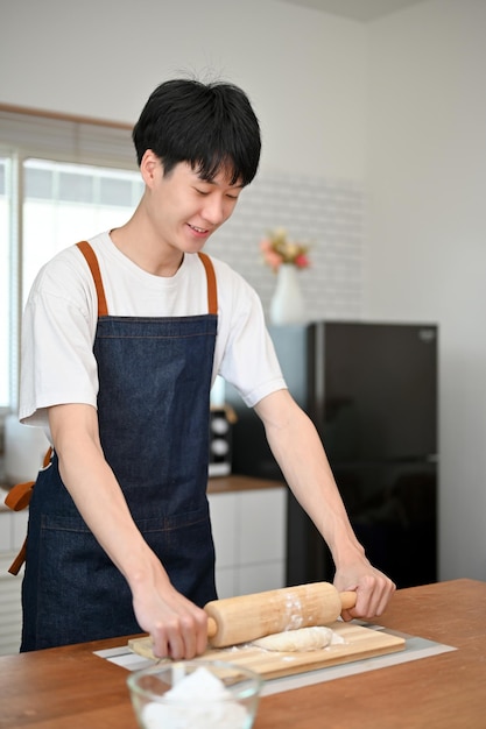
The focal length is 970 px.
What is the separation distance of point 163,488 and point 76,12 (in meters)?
2.88

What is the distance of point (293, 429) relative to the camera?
202cm

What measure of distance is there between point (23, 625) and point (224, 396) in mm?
2703

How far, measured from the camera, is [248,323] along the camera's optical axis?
212cm

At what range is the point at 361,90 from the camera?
5.11 m

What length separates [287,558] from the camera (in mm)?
4285

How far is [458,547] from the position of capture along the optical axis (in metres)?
4.58

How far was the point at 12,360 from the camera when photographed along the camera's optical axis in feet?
13.4

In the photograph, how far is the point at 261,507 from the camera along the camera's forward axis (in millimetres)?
4113

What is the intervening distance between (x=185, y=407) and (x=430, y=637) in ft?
2.27

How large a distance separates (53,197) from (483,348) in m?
2.04

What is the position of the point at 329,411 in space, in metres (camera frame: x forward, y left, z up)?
(4.10, -0.36, -0.20)

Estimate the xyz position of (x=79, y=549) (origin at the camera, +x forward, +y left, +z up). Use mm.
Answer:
(1884, 317, -358)

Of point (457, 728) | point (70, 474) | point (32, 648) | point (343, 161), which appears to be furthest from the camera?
point (343, 161)

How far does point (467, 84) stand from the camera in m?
4.57

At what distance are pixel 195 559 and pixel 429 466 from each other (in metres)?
2.53

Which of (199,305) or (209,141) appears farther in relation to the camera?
(199,305)

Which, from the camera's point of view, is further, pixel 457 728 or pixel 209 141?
pixel 209 141

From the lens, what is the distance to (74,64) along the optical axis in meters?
4.18

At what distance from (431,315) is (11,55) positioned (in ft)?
7.45

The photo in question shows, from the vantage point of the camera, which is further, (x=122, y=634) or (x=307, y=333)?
(x=307, y=333)

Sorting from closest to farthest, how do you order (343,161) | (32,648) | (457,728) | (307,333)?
(457,728) → (32,648) → (307,333) → (343,161)

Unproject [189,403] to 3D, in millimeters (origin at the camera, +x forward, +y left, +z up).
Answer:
(2047, 113, -82)
